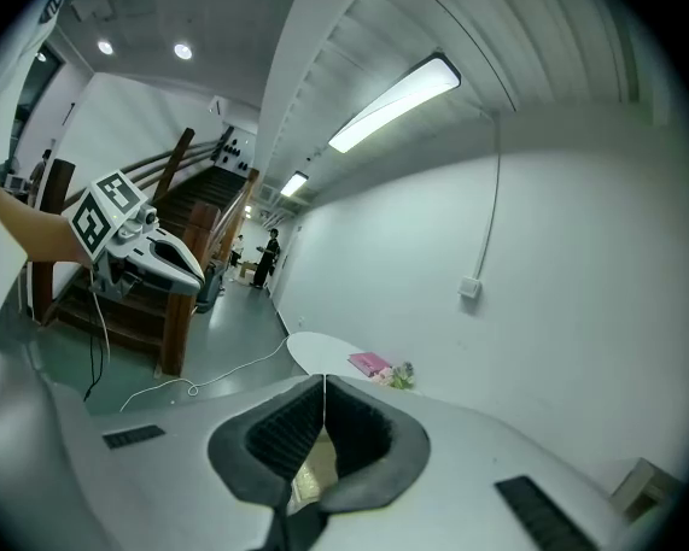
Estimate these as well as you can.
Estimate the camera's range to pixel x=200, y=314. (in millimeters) 1988
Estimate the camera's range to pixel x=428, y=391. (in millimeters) 786
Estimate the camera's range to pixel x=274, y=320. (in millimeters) 2936
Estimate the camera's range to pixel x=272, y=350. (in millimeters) 2007
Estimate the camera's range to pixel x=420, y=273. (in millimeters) 1096
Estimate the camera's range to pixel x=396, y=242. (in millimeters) 1346
